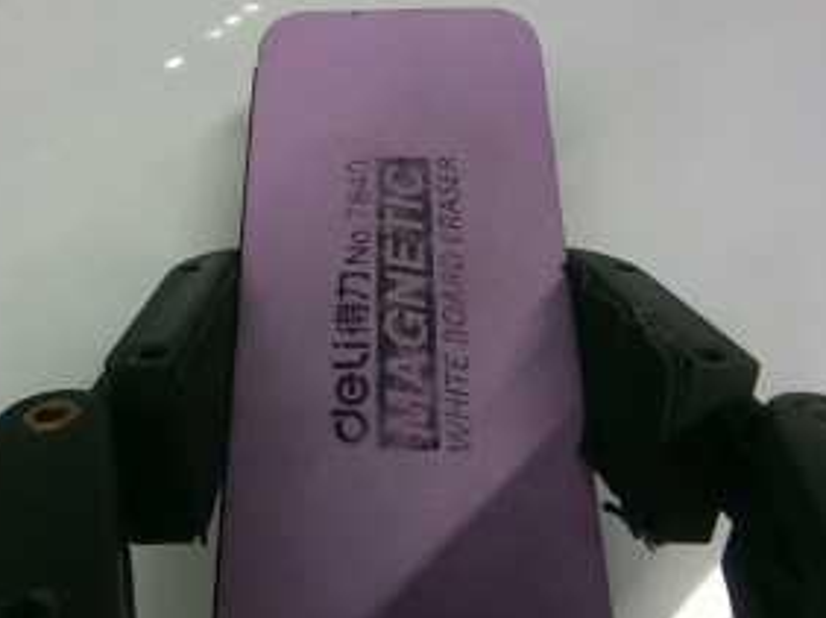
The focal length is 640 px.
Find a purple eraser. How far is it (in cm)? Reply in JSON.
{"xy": [411, 511], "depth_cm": 7.7}
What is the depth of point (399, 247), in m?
0.09
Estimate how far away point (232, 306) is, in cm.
8.6
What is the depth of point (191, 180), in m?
0.14
